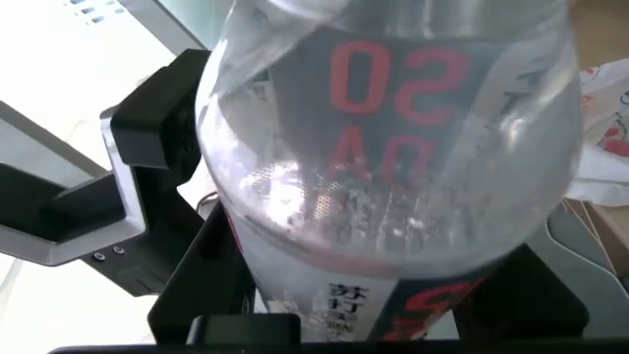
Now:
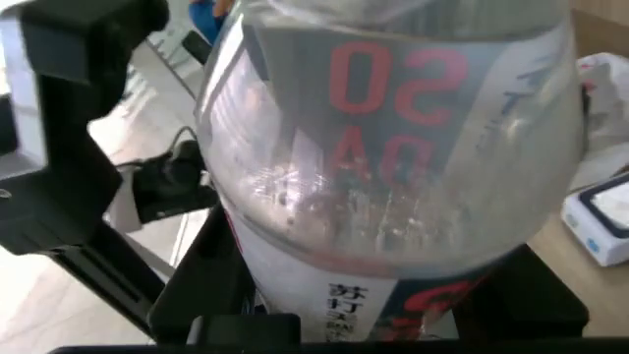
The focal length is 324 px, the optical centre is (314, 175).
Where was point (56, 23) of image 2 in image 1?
[138, 121]
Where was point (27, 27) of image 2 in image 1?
[117, 129]
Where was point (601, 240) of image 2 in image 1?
out of view
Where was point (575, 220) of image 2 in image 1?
out of view
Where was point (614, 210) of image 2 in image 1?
out of view
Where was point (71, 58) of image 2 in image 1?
[152, 147]
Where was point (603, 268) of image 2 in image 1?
out of view
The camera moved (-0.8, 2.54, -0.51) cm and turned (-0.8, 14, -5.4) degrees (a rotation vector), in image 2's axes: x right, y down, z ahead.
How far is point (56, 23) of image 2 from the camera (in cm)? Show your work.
In image 1: (138, 121)
Lens distortion: small
Corrected for the turn = (138, 121) rotated by (0.8, -14, 5.4) degrees = (24, 82)
Parallax in y = 82 - 23 = 59 px
Pixels from centre = 82 - 175 = -93 px
Depth = (focal length × move down - pixels from centre × move ahead) / parallax = (324 × 2.54 - (-93) × (-0.51)) / 59 = (822.96 - 47.43) / 59 = 775.53 / 59 = 13.1 cm
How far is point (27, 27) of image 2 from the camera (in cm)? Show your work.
In image 1: (117, 129)
Lens distortion: small
Corrected for the turn = (117, 129) rotated by (0.8, -14, 5.4) degrees = (-7, 87)
Parallax in y = 87 - 27 = 60 px
Pixels from centre = 87 - 175 = -88 px
Depth = (focal length × move down - pixels from centre × move ahead) / parallax = (324 × 2.54 - (-88) × (-0.51)) / 60 = (822.96 - 44.88) / 60 = 778.08 / 60 = 13.0 cm
